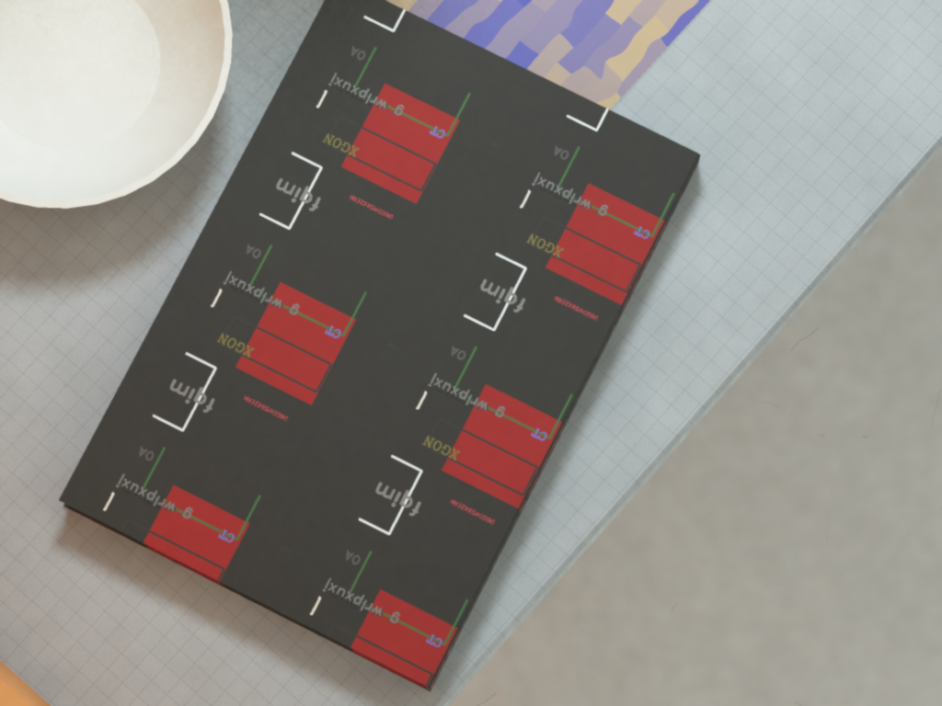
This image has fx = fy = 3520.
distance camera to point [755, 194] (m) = 1.5
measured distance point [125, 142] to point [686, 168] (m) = 0.2
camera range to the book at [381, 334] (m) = 1.5
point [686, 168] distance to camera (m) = 1.5
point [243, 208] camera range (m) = 1.5
